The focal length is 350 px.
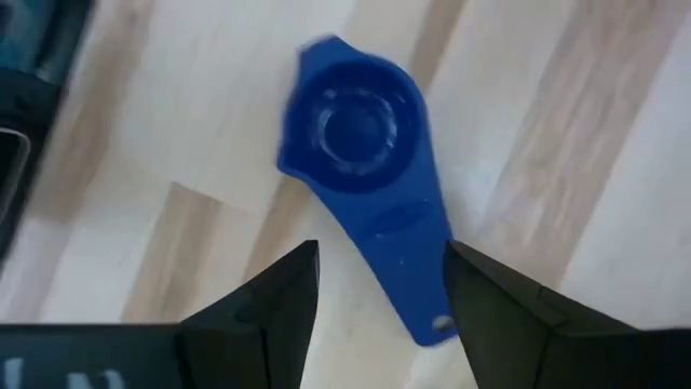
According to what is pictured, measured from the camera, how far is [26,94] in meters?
0.142

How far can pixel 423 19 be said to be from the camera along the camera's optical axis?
148mm

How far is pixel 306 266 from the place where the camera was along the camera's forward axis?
0.282 ft

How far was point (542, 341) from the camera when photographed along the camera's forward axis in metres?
0.060

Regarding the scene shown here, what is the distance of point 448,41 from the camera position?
14.9cm

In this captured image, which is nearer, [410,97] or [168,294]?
[410,97]

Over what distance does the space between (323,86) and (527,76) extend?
8.8cm

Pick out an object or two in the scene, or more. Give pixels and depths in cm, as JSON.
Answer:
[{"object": "dark blue measuring cup", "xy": [356, 124], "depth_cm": 14.4}]

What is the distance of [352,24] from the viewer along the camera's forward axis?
0.148m

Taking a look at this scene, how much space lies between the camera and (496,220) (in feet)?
0.510

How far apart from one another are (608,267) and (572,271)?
0.65 inches

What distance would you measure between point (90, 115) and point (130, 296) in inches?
3.13

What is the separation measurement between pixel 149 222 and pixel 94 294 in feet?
0.134

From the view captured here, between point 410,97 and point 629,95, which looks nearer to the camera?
point 410,97

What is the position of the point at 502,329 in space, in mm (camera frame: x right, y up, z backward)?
(32, -27, -73)

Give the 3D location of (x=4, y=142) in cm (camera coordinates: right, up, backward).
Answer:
(-12.8, 2.0, -13.0)

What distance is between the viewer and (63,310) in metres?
0.154
